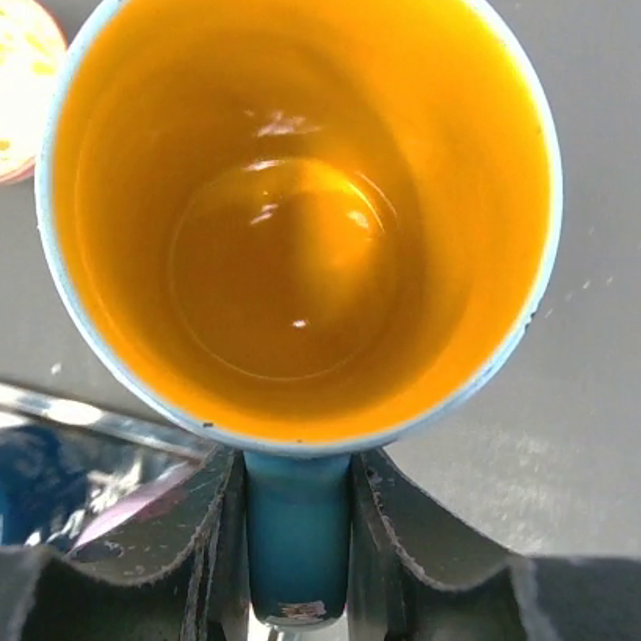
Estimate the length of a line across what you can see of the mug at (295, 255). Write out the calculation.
True size ≈ 8.2 cm
Edges: (112, 370), (546, 100)
Apparent size = √((546 − 112)² + (370 − 100)²) = 511 px
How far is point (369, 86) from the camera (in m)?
0.13
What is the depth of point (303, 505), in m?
0.12
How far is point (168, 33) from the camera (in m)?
0.11
